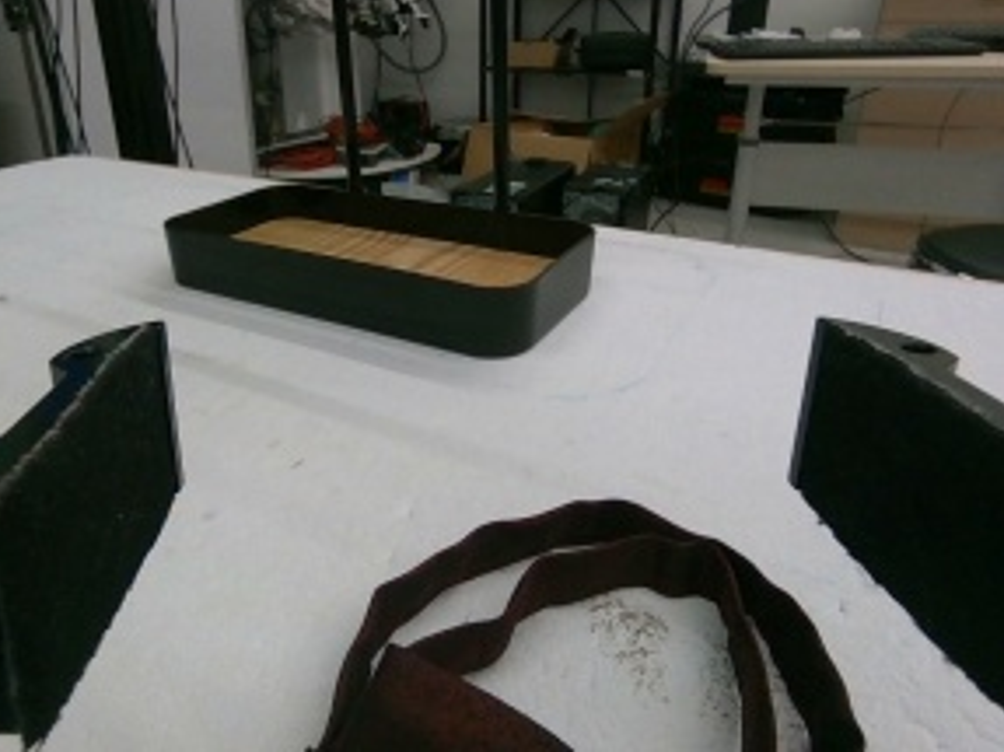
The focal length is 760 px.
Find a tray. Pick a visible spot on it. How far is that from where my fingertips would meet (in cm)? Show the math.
Where the fingertips would meet: pixel (465, 375), depth: about 11.2 cm
Tray: pixel (414, 281), depth: about 30.2 cm
Ahead = object depth - fingertip depth = 30.2 - 11.2 = 19.0 cm
Right of the fingertips: about -0.5 cm
Down from the fingertips: about -2.6 cm
Distance = sqrt(ahead^2 + right^2 + down^2) = sqrt(19.0^2 + (-0.5)^2 + (-2.6)^2) = 19.2 cm
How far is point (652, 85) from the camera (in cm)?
277.2
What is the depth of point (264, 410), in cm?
26.7
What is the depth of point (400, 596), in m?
0.170
